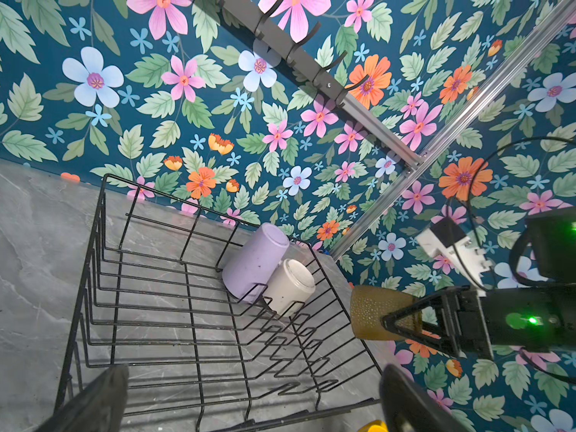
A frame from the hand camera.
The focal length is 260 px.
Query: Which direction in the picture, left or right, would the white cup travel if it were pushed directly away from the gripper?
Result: Right.
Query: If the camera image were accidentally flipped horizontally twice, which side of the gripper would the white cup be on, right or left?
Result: Right.
